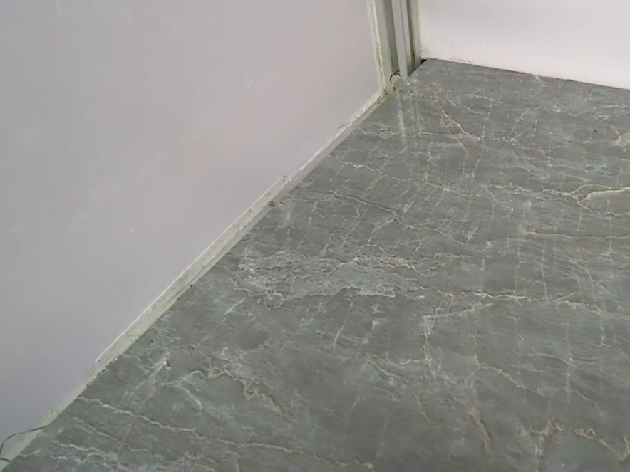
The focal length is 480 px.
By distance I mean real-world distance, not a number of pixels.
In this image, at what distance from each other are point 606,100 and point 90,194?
14.27 inches

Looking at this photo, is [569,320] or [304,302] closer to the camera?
[569,320]

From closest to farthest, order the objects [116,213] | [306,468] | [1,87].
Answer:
[306,468] → [1,87] → [116,213]

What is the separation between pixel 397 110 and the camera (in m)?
0.404

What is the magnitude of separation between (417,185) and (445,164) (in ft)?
0.094

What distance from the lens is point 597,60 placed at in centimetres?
37.8

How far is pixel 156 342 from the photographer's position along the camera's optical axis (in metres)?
0.285

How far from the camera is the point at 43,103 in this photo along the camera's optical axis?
27.1 centimetres

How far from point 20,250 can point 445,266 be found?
0.691 ft

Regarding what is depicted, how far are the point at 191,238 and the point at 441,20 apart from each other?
0.984ft

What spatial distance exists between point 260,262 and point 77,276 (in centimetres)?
9.3

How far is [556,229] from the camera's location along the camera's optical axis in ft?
0.861

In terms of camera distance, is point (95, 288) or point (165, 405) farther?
point (95, 288)

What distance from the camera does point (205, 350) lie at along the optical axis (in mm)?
270

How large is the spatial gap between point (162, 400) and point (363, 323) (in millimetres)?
100

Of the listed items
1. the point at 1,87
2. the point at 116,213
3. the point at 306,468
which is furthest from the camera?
the point at 116,213

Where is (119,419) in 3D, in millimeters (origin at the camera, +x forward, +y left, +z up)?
(254, 85, -79)

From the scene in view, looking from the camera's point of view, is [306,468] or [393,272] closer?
[306,468]

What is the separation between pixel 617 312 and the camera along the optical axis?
0.695 ft

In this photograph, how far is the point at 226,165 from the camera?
0.363 metres

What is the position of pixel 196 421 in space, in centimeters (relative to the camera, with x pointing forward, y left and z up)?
(24.1, 5.0, -7.9)

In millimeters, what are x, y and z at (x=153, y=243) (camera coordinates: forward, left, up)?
(332, 93, -4)

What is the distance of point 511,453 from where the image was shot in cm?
18.4
